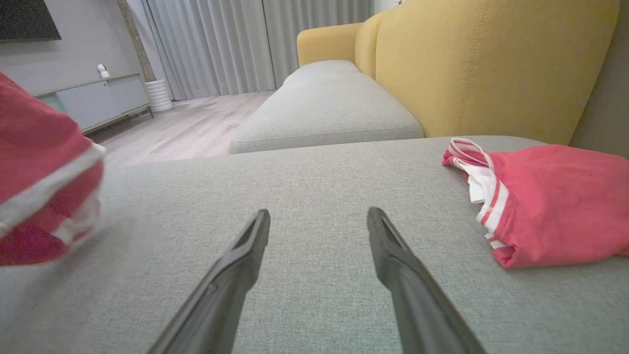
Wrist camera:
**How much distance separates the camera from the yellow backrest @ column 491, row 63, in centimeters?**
~48.5 centimeters

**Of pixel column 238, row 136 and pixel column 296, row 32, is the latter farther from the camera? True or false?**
True

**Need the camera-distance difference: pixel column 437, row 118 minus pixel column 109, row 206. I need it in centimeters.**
~29.2 centimeters

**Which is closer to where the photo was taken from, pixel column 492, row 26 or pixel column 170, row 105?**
Pixel column 492, row 26

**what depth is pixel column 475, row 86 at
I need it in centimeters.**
~51.6 centimeters

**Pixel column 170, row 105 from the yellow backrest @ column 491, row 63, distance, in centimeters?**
~371.8 centimeters

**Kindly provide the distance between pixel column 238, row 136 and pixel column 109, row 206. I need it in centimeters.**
~42.8 centimeters

